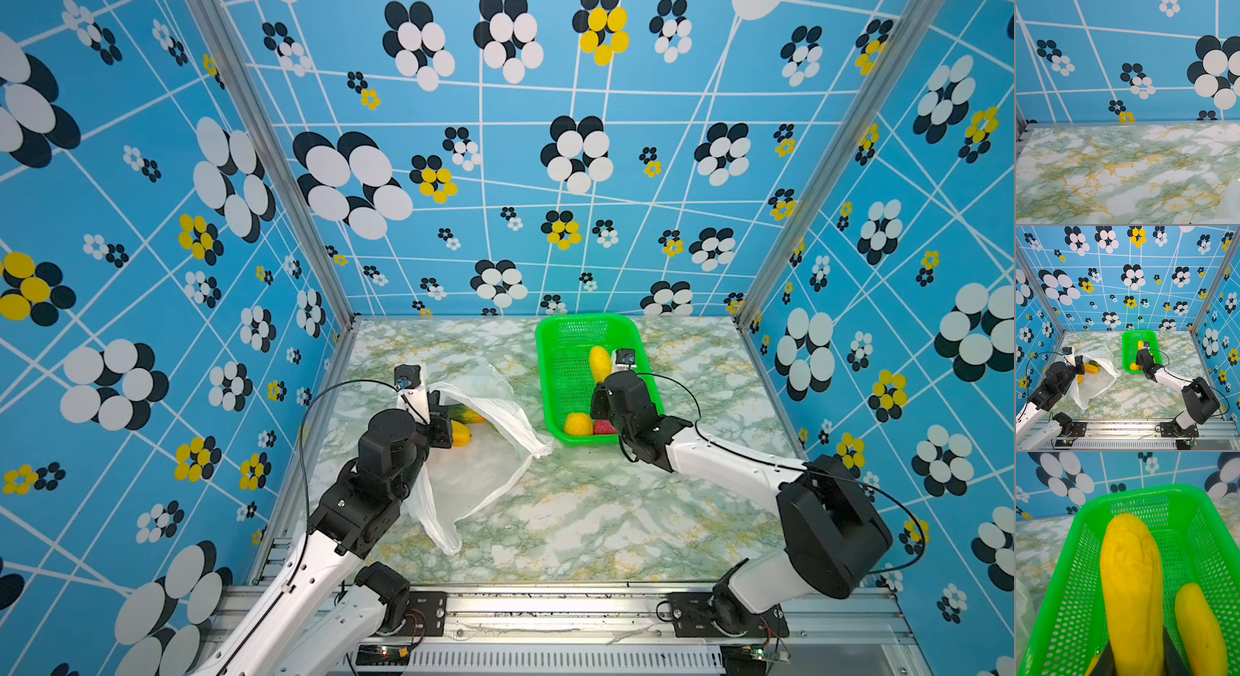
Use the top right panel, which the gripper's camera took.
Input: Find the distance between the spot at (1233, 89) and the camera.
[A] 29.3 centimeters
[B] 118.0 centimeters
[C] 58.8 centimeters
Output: C
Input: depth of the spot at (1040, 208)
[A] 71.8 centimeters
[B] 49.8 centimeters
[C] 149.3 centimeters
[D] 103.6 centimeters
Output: B
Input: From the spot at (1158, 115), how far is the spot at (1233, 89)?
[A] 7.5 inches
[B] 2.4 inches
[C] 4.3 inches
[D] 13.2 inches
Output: A
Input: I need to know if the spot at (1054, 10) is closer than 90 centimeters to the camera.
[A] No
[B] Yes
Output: B
